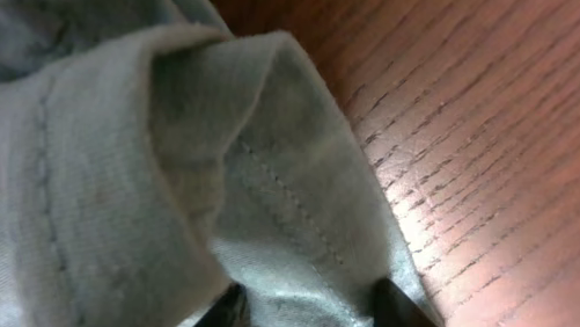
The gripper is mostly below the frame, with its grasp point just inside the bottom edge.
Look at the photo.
Left or right of the gripper: the cloth near (x=116, y=125)?
Left

From the end effector's own viewpoint, up or down to point at the cloth near (x=116, y=125)?
Up

Looking at this photo, what's the depth of the cloth near (x=116, y=125)?
2.3 inches

